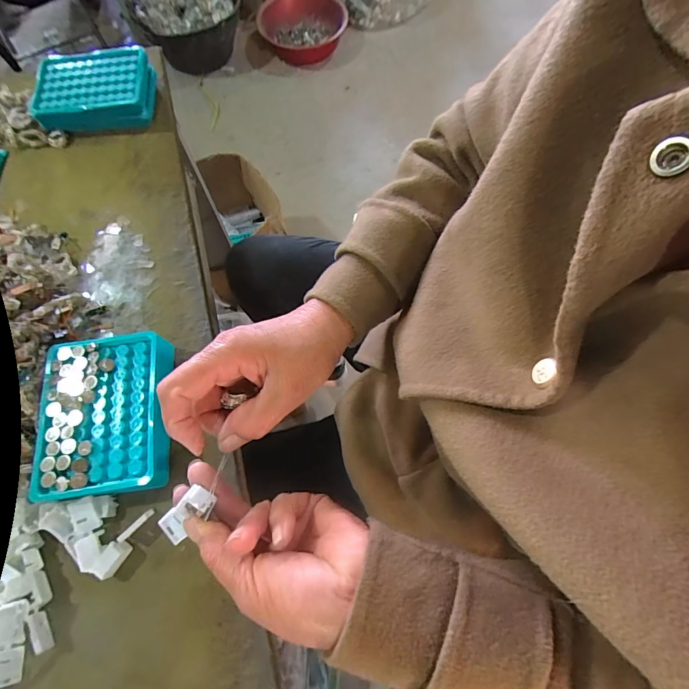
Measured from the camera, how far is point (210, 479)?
0.230 meters

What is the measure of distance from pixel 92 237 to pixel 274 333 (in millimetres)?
306

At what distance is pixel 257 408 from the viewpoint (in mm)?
231

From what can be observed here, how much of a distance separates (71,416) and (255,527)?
8.05 inches

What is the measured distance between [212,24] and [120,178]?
141.1 cm

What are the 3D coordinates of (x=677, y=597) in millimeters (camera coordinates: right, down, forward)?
(118, 89, 134)

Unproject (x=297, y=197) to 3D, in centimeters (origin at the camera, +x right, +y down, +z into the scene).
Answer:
(-16.0, -50.5, 129.7)

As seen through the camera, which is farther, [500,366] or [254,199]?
[254,199]

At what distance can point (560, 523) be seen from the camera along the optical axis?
163 millimetres

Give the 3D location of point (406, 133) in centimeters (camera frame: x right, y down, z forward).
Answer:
(24.2, -83.0, 148.6)

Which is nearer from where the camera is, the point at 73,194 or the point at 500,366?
the point at 500,366

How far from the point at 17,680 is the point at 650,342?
0.437 meters

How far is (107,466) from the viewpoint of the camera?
0.300 meters

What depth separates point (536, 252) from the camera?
7.47 inches

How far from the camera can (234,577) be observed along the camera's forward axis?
20.5cm

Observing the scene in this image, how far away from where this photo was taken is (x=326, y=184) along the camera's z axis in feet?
4.439

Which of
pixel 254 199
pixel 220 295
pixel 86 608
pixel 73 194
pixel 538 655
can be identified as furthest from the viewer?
pixel 254 199

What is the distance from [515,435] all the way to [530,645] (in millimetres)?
105

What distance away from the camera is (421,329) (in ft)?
0.818

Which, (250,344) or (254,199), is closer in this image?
(250,344)

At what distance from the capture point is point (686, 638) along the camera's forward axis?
0.126 m

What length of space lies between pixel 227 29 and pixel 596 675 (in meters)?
1.972

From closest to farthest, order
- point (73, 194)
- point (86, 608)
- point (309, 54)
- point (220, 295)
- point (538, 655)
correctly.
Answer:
point (538, 655) < point (86, 608) < point (73, 194) < point (220, 295) < point (309, 54)
